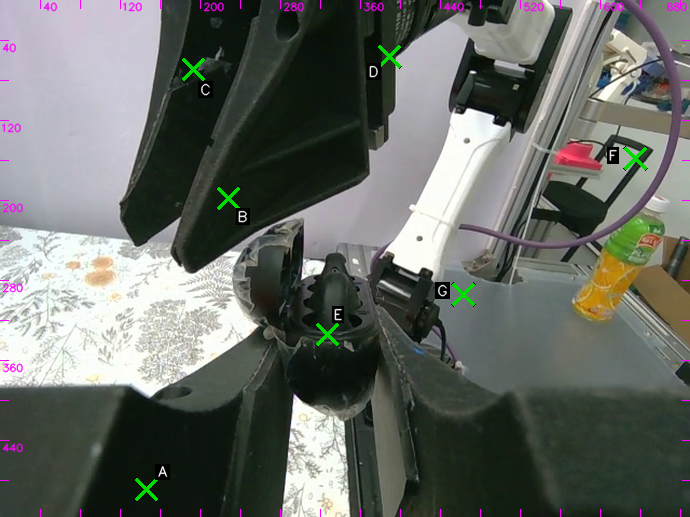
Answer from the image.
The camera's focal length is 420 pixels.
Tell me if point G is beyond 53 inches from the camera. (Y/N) N
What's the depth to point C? ~5.9 inches
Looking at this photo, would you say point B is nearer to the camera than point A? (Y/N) N
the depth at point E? ~4.0 inches
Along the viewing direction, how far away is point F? ~67.5 inches
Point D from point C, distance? ~2.8 inches
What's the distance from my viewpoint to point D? ~6.1 inches
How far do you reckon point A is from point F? ~84.1 inches
